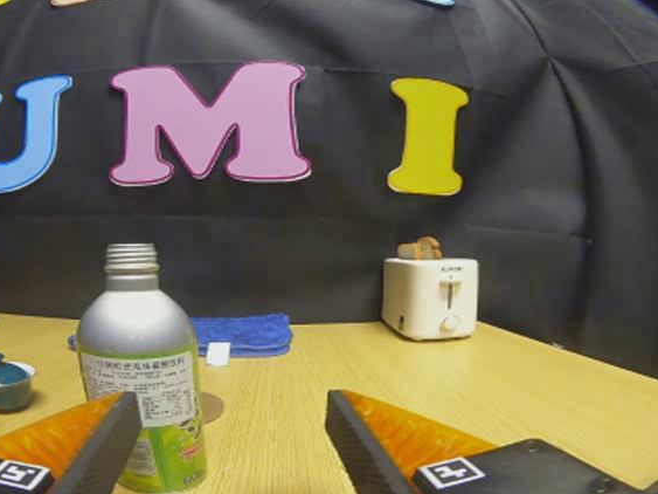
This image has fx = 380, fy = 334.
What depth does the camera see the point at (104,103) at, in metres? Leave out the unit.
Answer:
0.553
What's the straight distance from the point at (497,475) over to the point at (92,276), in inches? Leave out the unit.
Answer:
29.4
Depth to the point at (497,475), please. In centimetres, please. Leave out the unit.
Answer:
7.2
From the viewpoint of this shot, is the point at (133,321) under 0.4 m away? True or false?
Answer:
true
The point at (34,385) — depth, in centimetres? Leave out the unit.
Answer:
29.5
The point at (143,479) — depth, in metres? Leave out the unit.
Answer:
0.157
